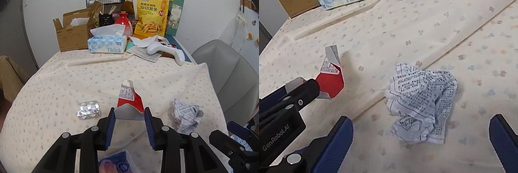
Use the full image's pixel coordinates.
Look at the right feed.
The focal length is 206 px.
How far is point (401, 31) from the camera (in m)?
0.28
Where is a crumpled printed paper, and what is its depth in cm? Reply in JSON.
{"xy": [421, 104], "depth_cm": 16.7}
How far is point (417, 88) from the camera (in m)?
0.17
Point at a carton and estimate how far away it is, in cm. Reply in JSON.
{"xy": [331, 80], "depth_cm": 22.3}
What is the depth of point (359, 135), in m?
0.22
